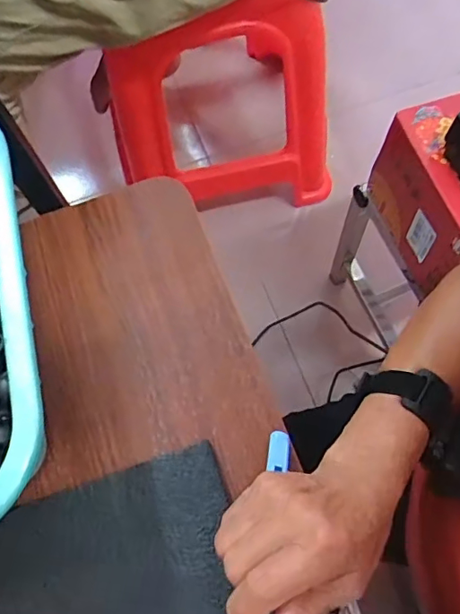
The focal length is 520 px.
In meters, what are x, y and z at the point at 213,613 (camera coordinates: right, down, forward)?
(-0.010, 0.196, 0.332)

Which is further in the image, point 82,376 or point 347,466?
point 82,376

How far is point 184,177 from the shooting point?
2.890ft

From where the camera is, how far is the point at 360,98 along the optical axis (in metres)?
1.308

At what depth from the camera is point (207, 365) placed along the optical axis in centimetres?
40.7

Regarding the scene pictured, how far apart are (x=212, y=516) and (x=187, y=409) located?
0.079 m

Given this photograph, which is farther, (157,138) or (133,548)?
(157,138)

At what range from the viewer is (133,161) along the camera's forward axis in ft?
2.777

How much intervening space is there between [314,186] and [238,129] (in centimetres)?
22.7

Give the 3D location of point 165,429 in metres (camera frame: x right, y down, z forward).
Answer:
(-0.047, 0.091, 0.386)

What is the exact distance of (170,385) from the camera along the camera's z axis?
0.399 meters

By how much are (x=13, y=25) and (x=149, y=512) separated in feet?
1.784

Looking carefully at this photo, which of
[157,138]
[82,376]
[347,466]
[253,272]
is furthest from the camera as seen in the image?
[253,272]

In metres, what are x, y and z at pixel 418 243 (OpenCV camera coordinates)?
(0.222, -0.075, 0.606)

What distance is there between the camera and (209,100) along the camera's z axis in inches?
43.85

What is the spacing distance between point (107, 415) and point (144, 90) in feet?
1.741

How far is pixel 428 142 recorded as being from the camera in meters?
0.551

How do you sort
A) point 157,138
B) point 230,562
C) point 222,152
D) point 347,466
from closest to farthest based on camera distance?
point 230,562, point 347,466, point 157,138, point 222,152

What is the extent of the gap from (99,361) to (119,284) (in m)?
0.066

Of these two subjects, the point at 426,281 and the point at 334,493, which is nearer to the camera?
the point at 334,493

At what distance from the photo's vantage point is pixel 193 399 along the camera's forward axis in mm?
395

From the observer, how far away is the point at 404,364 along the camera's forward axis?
39.5 cm
